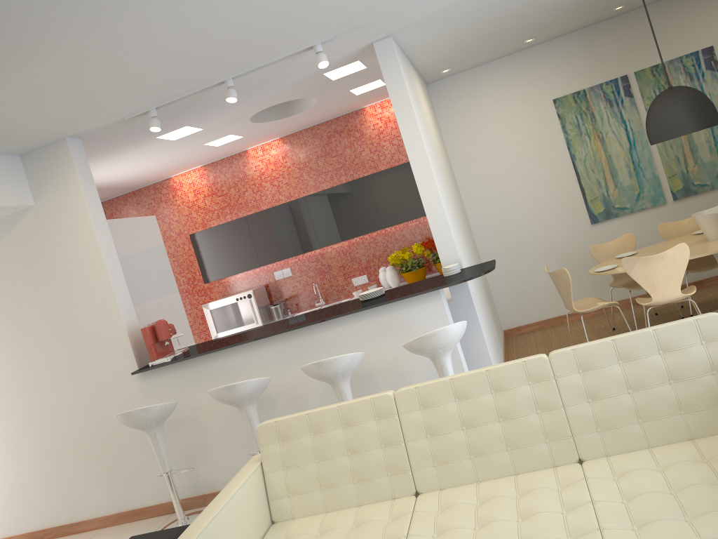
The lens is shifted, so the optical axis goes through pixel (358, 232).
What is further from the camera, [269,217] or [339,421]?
[269,217]

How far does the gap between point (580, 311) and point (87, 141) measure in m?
4.60

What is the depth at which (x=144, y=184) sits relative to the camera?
326 inches

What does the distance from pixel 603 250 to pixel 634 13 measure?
2.70m

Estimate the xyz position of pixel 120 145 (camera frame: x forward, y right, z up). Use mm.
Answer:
(5871, -2258, 824)

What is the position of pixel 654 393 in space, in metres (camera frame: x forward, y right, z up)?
(2.79, 1.33, -0.72)

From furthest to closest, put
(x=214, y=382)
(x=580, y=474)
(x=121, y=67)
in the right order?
1. (x=214, y=382)
2. (x=121, y=67)
3. (x=580, y=474)

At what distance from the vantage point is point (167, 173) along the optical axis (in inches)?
316

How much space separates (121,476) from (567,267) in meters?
5.14

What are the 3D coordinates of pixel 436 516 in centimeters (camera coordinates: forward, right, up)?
(275, 34, -126)

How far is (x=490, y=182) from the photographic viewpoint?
737 centimetres

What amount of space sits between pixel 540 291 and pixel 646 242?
50.6 inches

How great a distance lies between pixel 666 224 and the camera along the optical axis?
21.0 ft

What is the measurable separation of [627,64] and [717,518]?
5865 millimetres

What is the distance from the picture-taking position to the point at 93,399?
17.0 ft

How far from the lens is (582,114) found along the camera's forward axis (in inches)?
278

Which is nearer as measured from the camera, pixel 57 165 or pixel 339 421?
pixel 339 421

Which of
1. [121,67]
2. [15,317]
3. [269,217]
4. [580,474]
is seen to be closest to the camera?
[580,474]

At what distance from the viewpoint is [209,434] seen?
16.3ft

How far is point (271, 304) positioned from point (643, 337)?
18.1 feet

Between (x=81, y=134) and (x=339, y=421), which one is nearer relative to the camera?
(x=339, y=421)

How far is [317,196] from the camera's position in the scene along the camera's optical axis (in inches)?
295

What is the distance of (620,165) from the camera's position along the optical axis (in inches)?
276
